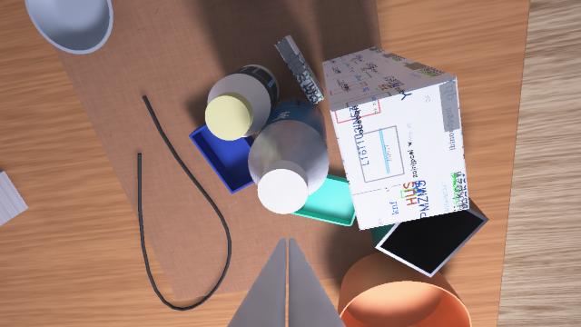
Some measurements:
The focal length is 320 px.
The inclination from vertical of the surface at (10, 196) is 0 deg.
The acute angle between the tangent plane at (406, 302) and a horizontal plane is 0 deg.
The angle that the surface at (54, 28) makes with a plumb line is 43 deg.
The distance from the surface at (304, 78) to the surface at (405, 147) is 15 cm.
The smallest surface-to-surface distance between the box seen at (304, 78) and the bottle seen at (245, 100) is 2 cm.
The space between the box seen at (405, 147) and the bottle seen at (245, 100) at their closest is 4 cm.
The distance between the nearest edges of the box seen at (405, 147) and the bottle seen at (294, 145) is 1 cm.
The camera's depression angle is 67 deg.
